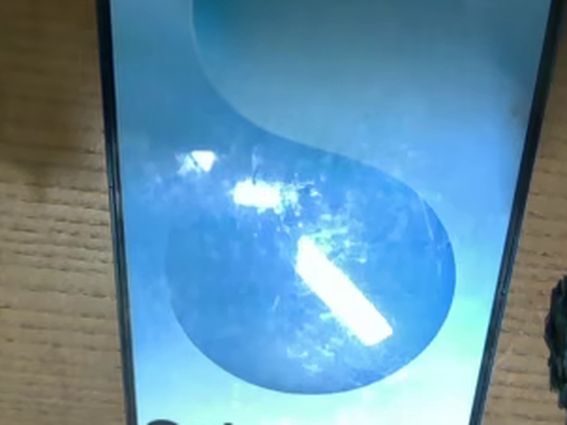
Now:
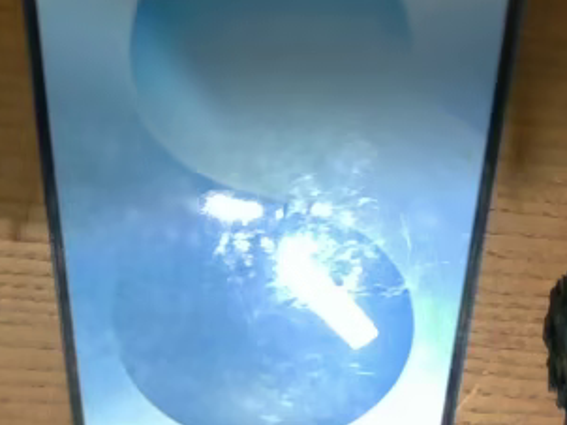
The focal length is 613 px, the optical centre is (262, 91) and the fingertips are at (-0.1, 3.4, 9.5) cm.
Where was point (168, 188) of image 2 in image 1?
[223, 141]
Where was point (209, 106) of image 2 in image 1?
[263, 63]
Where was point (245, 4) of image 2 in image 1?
out of view
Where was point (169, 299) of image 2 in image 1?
[220, 245]
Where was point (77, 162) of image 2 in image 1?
[139, 111]
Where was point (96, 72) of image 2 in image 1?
[158, 28]
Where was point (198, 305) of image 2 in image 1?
[246, 253]
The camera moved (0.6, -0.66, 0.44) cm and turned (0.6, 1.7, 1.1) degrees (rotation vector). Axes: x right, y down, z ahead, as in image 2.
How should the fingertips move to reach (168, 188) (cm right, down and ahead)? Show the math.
Same point in image 1: (223, 141)
Lens distortion: small
Without the rotation = (223, 141) rotated by (-0.6, -1.7, -1.1) degrees = (206, 149)
Parallax in y = 149 − 188 = -39 px
Pixels from centre = 149 − 91 = 58 px
Depth = (focal length × move down − pixels from centre × move ahead) / parallax = (613 × (-0.66) − 58 × 0.44) / (-39) = (-404.58 − 25.52) / (-39) = -430.1 / (-39) = 11.0 cm
Right of the camera = (x − centre x) × depth / focal length = (168 − 262) × 11.0 / 613 = -1.7 cm
Down from the camera = (y − centre y) × depth / focal length = (188 − 91) × 11.0 / 613 = 1.7 cm
Offset = (right, down, depth) − fingertips = (-1.7, 1.7, 11.0) − (-0.1, 3.4, 9.5) = (-1.6, -1.7, 1.5) cm
If I closed now, would that point be between the fingertips? no
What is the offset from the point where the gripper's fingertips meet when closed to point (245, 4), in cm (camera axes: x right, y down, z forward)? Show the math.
Same point in image 1: out of view, so can't triangulate
Depth ≈ 9.1 cm
Right of the camera = (x − centre x) × depth / focal length = (245 − 262) × 9.1 / 613 = -0.3 cm
Down from the camera = (y − centre y) × depth / focal length = (4 − 91) × 9.1 / 613 = -1.3 cm
Offset = (right, down, depth) − fingertips = (-0.3, -1.3, 9.1) − (-0.1, 3.4, 9.5) = (-0.2, -4.7, -0.4) cm
If I closed now, would that point be between the fingertips? no
